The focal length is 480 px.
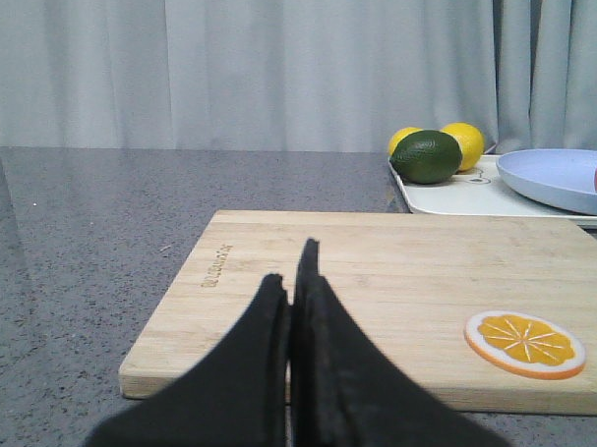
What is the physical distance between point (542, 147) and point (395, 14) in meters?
0.32

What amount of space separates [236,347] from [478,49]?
749 millimetres

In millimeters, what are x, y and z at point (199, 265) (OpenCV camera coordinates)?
(-72, 30, 352)

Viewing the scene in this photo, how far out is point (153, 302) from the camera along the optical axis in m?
0.33

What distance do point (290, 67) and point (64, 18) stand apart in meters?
0.35

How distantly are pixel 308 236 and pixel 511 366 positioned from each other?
0.20 meters

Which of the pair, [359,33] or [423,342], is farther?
[359,33]

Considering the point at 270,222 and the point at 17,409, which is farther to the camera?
the point at 270,222

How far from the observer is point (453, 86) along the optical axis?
2.502ft

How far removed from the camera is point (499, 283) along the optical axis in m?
0.33

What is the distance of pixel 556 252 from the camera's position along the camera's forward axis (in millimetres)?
378

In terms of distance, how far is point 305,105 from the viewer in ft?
2.51

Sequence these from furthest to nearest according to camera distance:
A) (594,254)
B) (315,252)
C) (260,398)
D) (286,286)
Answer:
(594,254) > (286,286) > (315,252) > (260,398)

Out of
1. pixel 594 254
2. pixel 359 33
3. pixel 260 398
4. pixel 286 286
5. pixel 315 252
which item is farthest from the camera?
pixel 359 33

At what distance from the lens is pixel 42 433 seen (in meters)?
0.22

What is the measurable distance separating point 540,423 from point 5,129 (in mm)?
841

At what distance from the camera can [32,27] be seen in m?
0.72

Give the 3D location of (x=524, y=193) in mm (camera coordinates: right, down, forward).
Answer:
(247, -34, 529)

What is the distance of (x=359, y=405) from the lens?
66 millimetres

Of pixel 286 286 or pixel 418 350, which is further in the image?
pixel 286 286

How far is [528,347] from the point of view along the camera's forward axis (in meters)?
0.26

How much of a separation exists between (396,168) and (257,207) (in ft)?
0.61

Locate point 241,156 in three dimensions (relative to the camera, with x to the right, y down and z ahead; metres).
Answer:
(-0.091, -0.106, 0.760)
